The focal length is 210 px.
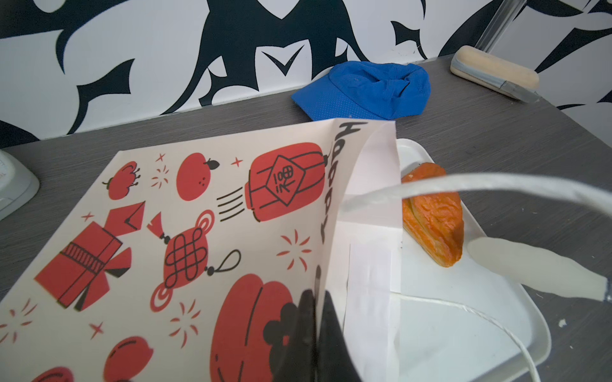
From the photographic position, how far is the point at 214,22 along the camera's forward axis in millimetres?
344

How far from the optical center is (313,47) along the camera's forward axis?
17.28 inches

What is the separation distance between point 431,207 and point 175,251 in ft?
0.914

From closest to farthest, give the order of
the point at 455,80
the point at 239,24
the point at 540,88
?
the point at 239,24 → the point at 455,80 → the point at 540,88

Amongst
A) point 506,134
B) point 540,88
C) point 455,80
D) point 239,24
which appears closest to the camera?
point 239,24

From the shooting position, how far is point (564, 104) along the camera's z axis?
51.3 cm

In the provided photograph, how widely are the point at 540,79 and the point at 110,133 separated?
94.8 centimetres

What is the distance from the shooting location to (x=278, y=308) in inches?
4.25

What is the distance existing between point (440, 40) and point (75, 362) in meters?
0.783

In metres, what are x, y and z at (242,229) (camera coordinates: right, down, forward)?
(-0.046, 0.028, 0.136)

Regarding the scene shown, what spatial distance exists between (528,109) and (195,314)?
0.681 metres

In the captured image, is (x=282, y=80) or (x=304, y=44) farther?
(x=282, y=80)

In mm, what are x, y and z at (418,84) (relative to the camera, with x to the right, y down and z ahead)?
(201, -178, 413)

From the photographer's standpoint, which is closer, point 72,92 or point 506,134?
point 72,92

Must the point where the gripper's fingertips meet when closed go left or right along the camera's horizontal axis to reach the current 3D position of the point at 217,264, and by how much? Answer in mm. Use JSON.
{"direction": "left", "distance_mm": 59}

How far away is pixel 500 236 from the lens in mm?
311

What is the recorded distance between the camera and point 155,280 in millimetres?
143

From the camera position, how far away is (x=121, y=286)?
14.7 centimetres

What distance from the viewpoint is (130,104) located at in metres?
0.380

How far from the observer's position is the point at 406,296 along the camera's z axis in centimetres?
24.0

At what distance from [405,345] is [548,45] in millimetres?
720

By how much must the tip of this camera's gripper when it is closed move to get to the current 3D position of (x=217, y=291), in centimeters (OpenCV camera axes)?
(-5.6, 0.9, 3.1)

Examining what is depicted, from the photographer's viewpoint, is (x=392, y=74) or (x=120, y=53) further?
(x=392, y=74)

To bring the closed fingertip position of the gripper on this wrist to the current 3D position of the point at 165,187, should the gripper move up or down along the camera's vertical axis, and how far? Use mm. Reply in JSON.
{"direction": "up", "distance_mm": 47}

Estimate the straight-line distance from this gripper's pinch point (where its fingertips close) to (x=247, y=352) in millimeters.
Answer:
43

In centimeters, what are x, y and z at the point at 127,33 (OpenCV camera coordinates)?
(-27.5, -20.5, 31.3)

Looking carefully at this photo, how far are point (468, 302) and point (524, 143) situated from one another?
342 millimetres
